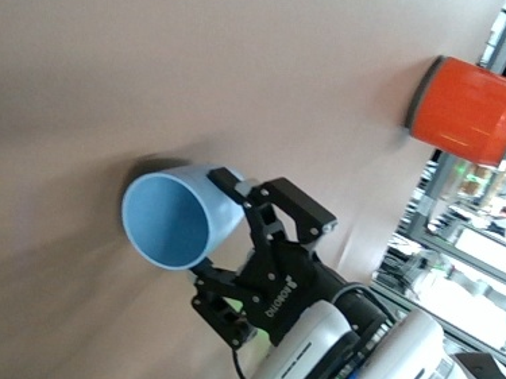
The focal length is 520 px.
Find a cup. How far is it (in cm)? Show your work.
Location: (170, 217)
Edges: (132, 243), (218, 187)
Size in the image = sqrt((218 - 132)^2 + (243 - 187)^2) = 103 px
Physical size: about 8.7 cm
Depth = focal length * physical size / size in the image = 520 * 8.7 / 103 = 43.9 cm
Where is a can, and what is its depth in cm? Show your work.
Location: (470, 111)
Edges: (448, 152), (486, 70)
Size in the image = sqrt((486 - 448)^2 + (152 - 70)^2) = 90 px
Physical size: about 17.4 cm
Depth = focal length * physical size / size in the image = 520 * 17.4 / 90 = 100.5 cm
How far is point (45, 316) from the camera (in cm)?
41.9
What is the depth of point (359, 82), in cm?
76.3
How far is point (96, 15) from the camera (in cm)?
32.0
